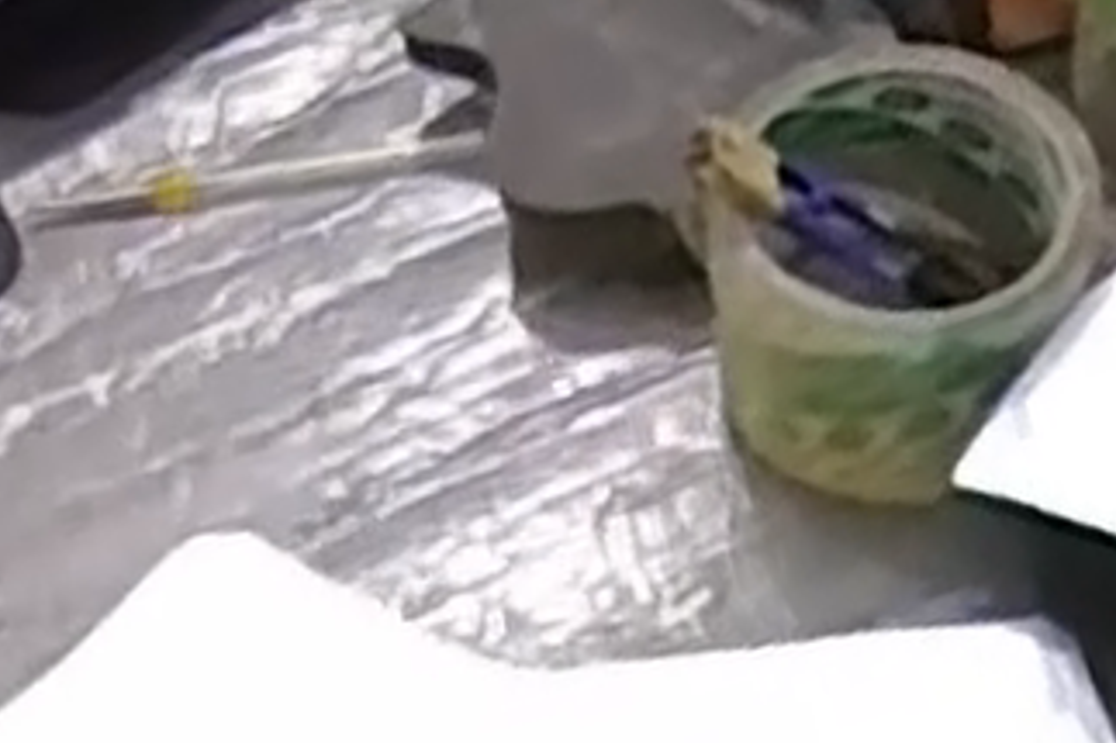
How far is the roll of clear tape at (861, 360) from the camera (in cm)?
61.3
